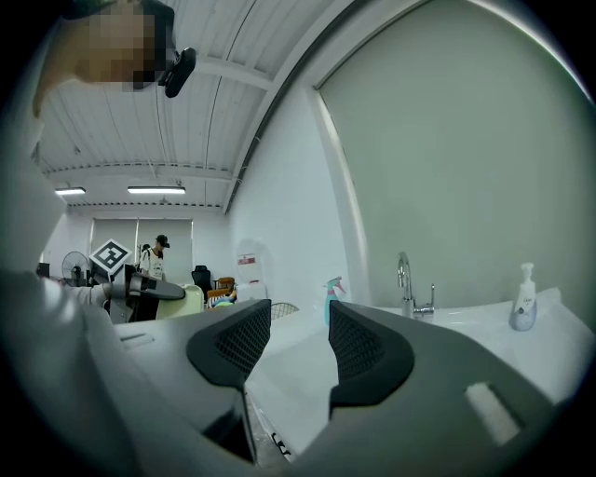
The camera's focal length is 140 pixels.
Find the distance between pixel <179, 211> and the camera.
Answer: It's roughly 129.0 inches from the lens.
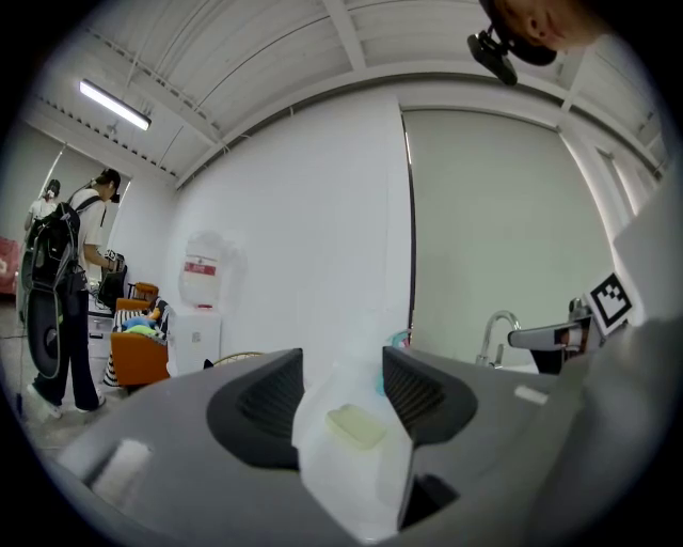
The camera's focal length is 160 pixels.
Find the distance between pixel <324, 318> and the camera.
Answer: It's roughly 25.1 inches from the lens.
